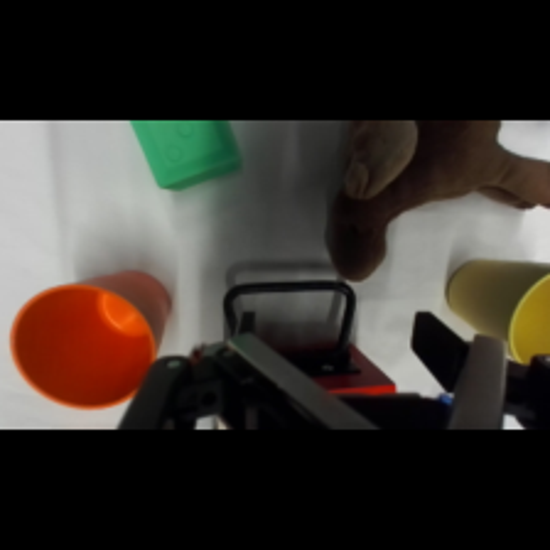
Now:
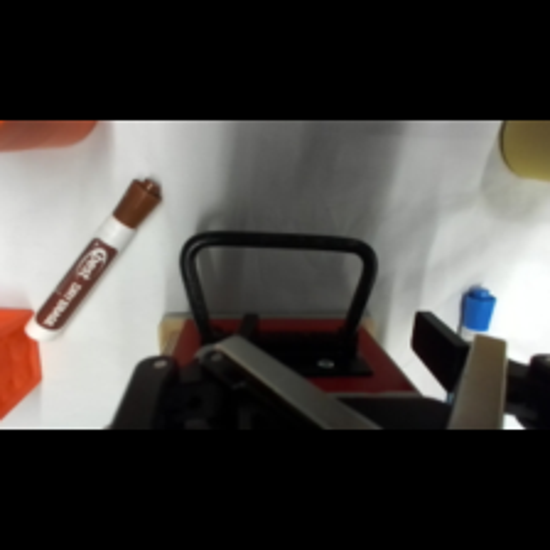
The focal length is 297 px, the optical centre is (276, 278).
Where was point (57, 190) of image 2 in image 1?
hidden
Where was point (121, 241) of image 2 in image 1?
hidden
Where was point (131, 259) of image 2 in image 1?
hidden
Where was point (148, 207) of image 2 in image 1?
hidden
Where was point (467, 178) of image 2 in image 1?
hidden
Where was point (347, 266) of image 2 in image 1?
hidden
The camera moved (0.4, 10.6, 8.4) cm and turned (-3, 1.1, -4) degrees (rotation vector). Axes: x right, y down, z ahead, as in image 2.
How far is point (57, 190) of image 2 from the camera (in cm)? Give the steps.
Match in image 1: hidden, so can't triangulate
Depth by eye ≈ 18.2 cm
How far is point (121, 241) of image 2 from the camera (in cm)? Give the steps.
Match in image 1: hidden, so can't triangulate
Depth by eye ≈ 18.4 cm
